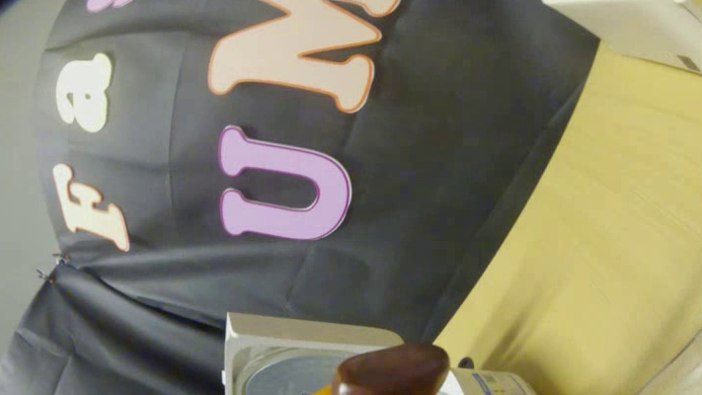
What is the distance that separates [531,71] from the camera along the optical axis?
0.475m

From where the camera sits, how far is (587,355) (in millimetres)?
253

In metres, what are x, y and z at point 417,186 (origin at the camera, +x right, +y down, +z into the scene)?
(0.128, -0.027, 0.609)

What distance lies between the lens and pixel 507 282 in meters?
0.489

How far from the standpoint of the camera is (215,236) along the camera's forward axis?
647 millimetres

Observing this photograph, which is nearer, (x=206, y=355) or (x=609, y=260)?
(x=609, y=260)

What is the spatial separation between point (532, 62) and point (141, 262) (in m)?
0.977

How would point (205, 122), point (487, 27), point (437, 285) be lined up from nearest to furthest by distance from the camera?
point (487, 27)
point (205, 122)
point (437, 285)

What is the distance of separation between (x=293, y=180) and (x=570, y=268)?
0.508 metres

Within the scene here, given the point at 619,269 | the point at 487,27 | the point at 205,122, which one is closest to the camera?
the point at 619,269

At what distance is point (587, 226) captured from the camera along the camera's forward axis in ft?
1.130

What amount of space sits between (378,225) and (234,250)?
31.8cm

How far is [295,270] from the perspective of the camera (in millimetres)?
654

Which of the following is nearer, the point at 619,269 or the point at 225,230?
the point at 619,269

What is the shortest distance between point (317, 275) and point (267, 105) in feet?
1.331

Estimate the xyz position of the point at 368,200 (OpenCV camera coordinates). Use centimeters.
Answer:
(3.5, 0.7, 62.6)

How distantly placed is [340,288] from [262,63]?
545mm

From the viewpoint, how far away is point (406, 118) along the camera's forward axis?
1.819 feet

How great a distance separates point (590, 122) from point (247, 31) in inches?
24.05

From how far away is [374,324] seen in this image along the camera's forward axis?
663 mm

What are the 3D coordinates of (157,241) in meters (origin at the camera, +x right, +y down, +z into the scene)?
(-0.461, 0.095, 0.645)

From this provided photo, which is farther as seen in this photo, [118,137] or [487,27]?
[118,137]

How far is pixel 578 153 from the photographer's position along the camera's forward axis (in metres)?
0.403
